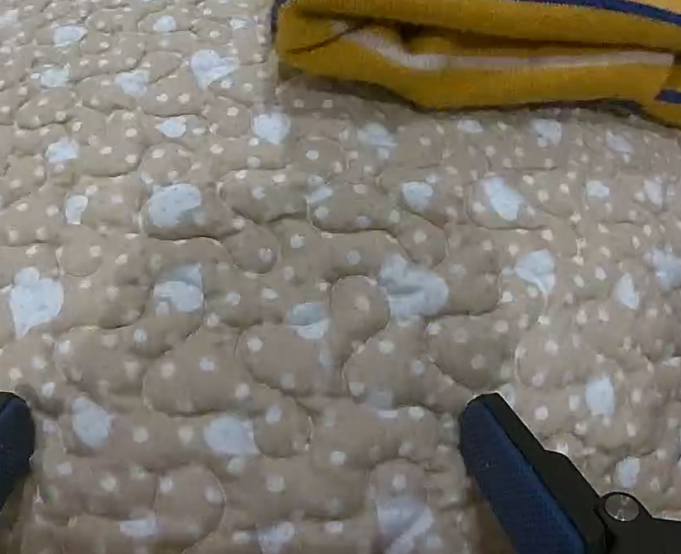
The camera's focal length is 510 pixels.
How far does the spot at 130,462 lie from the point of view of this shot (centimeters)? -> about 9.8 centimeters
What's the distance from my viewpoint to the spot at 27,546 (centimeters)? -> about 8.4 centimeters
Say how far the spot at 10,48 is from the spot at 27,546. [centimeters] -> about 17.8 centimeters
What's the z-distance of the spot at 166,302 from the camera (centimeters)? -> about 11.7 centimeters
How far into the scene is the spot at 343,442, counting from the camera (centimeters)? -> about 10.8 centimeters
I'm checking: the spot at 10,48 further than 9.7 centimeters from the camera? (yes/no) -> yes
